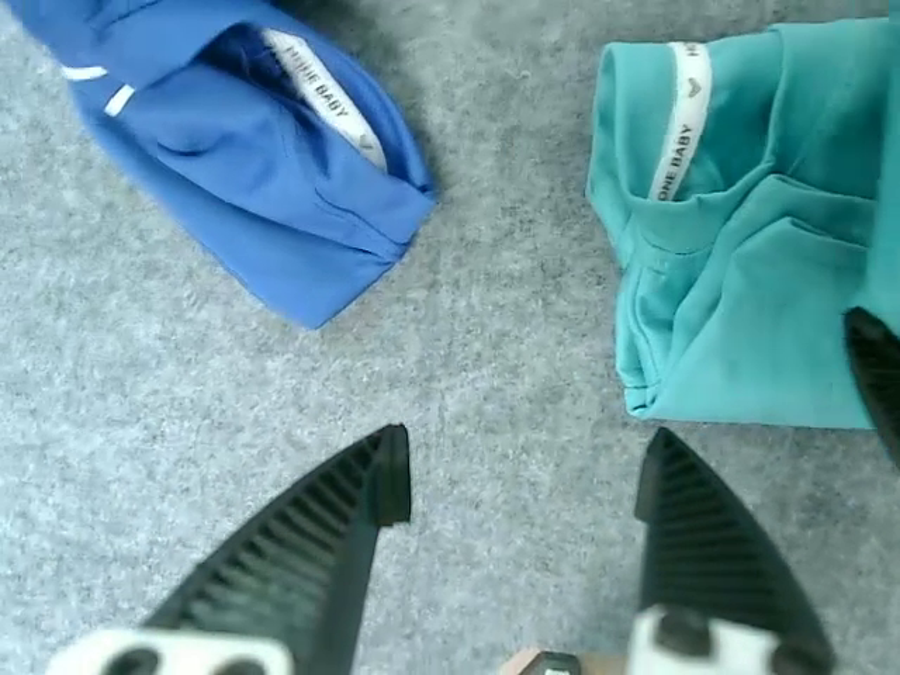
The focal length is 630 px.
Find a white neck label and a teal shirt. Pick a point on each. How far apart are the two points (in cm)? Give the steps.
White neck label: pixel (692, 56), depth ~ 17.6 cm
Teal shirt: pixel (741, 249), depth ~ 18.3 cm
Offset across the image ~ 5.5 cm
Depth offset = 18.3 - 17.6 = 0.7 cm
Straight-line distance = sqrt(offset across the image**2 + depth offset**2) = sqrt(5.5**2 + 0.7**2) = 5.5 cm
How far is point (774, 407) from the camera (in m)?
0.20
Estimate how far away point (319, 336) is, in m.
0.22
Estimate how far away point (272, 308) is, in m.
0.22
